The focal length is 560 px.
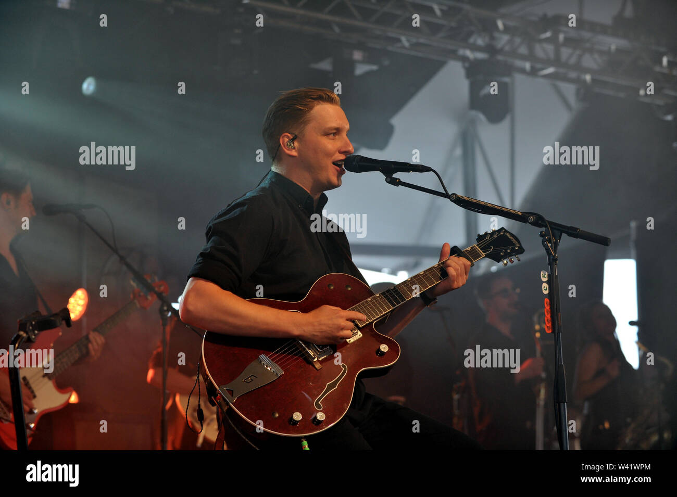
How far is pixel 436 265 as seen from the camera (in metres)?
2.64

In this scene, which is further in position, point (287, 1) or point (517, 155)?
point (517, 155)

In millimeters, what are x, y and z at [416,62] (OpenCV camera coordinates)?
(831, -1985, 5973)

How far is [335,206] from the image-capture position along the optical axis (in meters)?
5.83

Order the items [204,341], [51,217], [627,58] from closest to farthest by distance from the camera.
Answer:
[204,341] < [51,217] < [627,58]

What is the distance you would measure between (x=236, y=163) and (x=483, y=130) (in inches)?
117

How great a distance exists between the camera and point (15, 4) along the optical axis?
14.8ft

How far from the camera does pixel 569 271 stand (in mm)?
6129

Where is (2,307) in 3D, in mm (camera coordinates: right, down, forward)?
(-2622, 463, 4363)

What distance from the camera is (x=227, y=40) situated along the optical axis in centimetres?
493

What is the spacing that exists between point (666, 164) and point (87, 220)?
5926 millimetres

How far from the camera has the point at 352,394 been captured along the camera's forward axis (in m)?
2.10

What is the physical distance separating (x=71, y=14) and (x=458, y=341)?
455 cm

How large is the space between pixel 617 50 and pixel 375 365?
17.6ft

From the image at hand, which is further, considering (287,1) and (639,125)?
(639,125)

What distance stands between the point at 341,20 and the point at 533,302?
3483 mm

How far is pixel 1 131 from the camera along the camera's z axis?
453cm

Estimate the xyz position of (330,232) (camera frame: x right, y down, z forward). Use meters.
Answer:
(-0.04, -0.07, 2.63)

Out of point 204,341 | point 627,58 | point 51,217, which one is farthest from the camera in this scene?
point 627,58

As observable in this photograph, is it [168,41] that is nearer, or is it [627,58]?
[168,41]

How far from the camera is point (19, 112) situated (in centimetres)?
457

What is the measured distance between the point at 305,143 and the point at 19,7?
135 inches

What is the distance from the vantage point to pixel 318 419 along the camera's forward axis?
198cm
